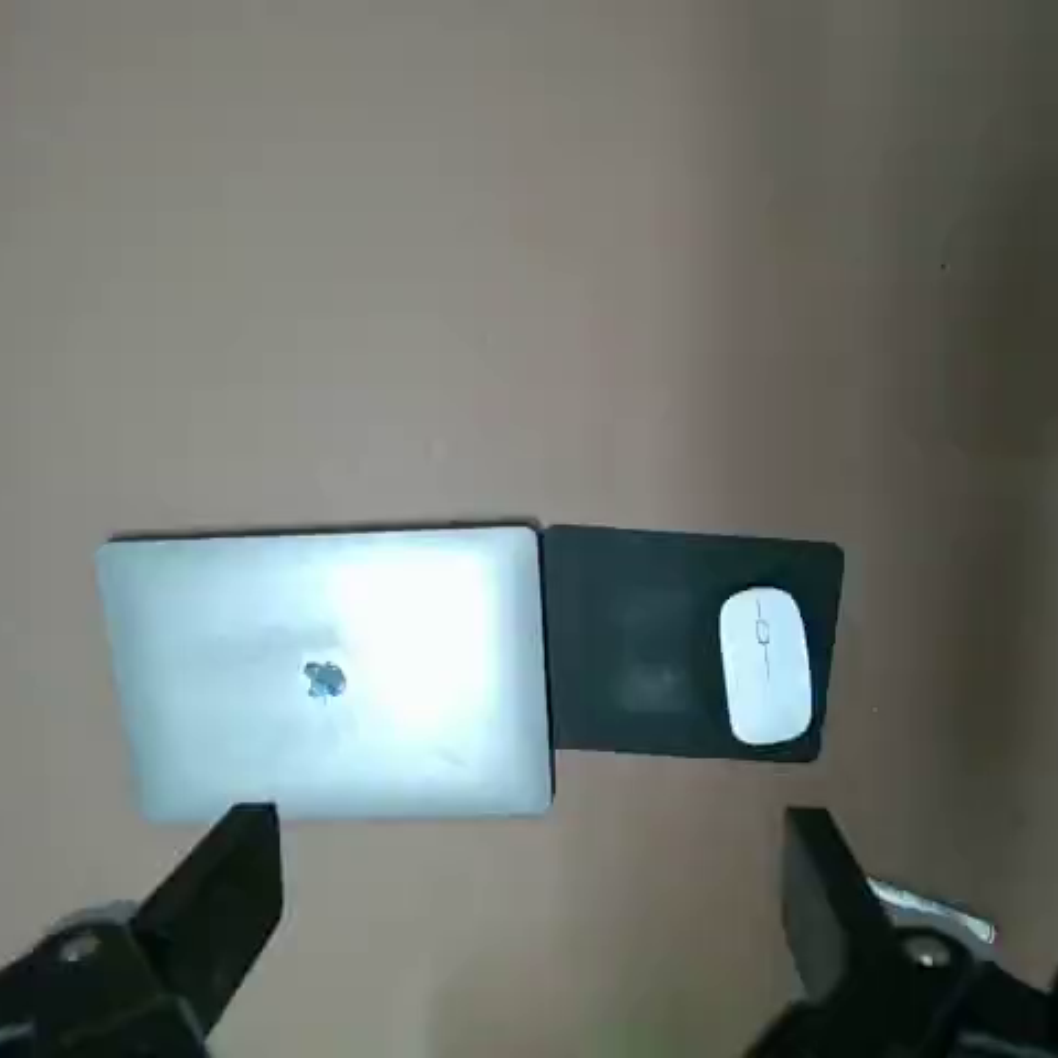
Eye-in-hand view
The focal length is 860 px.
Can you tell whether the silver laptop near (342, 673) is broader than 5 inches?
Yes.

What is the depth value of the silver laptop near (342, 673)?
59.7 centimeters.

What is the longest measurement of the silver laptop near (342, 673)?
I'd say 30.2 centimeters.

